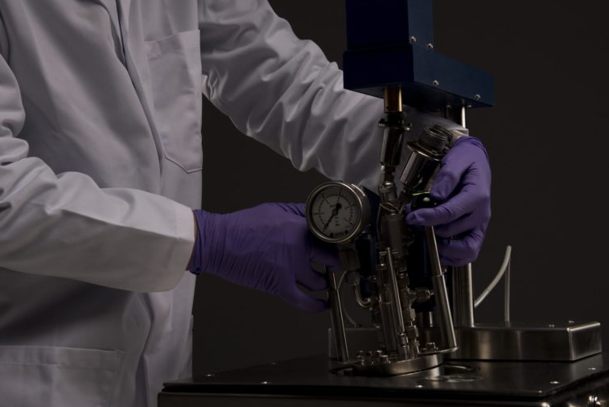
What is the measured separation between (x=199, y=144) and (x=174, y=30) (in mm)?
165

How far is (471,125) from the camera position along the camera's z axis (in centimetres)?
228

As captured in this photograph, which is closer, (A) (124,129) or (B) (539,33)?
(A) (124,129)

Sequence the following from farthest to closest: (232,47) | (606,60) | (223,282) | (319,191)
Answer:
1. (223,282)
2. (606,60)
3. (232,47)
4. (319,191)

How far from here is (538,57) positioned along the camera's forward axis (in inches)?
87.2

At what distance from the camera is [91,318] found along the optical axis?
1052 millimetres

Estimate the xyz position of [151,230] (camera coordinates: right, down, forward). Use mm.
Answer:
(-168, 30, 988)

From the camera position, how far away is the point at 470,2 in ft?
7.51

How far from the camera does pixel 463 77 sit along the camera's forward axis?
45.0 inches

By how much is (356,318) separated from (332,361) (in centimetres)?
150

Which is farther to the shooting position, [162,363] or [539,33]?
[539,33]

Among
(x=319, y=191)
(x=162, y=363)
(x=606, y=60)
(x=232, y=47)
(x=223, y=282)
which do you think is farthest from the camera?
(x=223, y=282)

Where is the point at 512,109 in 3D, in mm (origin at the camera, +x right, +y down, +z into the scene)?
(520, -234, 2240)

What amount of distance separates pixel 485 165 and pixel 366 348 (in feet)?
0.94

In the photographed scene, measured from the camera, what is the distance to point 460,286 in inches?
46.2

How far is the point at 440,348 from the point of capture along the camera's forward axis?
1.02 meters

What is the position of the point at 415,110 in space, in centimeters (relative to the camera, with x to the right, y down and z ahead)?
(15, -12, 119)

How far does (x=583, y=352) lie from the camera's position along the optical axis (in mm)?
1069

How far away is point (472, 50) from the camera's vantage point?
2.28 metres

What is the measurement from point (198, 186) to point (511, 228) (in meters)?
1.17

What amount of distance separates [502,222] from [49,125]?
1.41 metres

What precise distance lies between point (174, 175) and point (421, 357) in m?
0.43

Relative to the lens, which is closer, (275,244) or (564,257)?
(275,244)
